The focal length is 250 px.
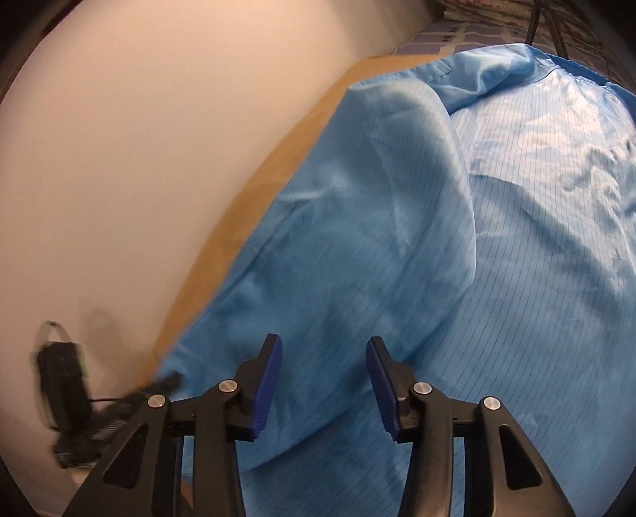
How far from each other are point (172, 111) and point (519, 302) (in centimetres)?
42.0

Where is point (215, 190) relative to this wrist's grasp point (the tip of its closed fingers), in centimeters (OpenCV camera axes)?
(-13.8, -14.6, 16.1)

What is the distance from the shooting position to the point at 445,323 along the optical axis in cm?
10.0

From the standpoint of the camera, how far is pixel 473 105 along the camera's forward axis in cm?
14.9

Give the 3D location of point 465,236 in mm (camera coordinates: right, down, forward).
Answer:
(72, -18, 102)

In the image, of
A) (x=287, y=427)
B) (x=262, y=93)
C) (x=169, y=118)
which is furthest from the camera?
(x=262, y=93)

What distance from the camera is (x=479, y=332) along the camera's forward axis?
0.306ft

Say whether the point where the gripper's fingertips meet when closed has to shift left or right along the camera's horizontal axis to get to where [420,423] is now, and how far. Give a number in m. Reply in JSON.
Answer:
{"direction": "right", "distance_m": 0.029}

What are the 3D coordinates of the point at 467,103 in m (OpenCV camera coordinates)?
(0.138, -0.156, 0.153)

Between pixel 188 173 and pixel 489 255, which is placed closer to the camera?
pixel 489 255

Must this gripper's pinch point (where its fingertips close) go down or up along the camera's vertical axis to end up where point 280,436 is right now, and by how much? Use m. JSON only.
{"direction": "down", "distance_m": 0.054}

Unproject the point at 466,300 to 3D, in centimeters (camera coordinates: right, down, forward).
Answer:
(7.0, 1.3, 10.0)

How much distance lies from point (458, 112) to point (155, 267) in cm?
38.6

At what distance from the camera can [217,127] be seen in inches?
11.77

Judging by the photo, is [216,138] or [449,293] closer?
[449,293]

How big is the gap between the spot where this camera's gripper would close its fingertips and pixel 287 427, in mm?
54

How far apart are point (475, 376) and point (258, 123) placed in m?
0.41

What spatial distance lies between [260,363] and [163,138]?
340 millimetres

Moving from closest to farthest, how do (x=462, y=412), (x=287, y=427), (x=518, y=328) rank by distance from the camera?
(x=462, y=412)
(x=518, y=328)
(x=287, y=427)

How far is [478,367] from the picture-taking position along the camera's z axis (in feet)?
0.28

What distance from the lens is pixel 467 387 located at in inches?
3.36

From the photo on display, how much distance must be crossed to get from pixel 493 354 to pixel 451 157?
106 mm

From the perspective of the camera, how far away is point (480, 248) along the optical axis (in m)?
0.11

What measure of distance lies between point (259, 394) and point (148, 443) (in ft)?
0.14

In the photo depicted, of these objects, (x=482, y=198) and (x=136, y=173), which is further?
(x=136, y=173)

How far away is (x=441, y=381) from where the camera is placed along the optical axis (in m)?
0.09

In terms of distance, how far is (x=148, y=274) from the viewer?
274 mm
